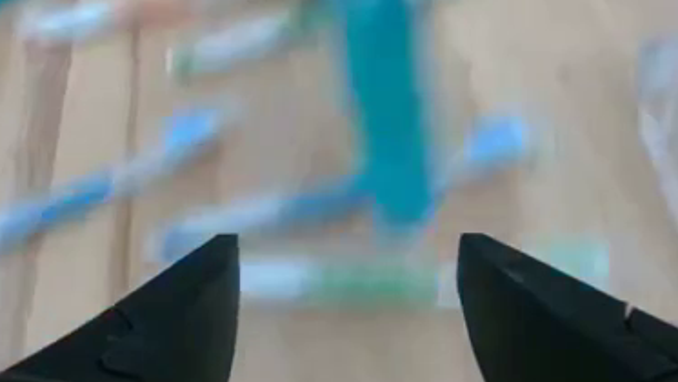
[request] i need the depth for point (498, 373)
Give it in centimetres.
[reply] Approx. 9.3 centimetres.
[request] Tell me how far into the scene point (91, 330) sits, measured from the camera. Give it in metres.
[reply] Approx. 0.067 metres.
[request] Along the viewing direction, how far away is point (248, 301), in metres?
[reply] Approx. 0.261 metres.
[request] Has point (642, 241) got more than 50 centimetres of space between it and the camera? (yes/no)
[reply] No.
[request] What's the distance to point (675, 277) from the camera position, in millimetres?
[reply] Approx. 252 millimetres.
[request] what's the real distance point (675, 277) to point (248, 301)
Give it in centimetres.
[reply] Approx. 17.8 centimetres.
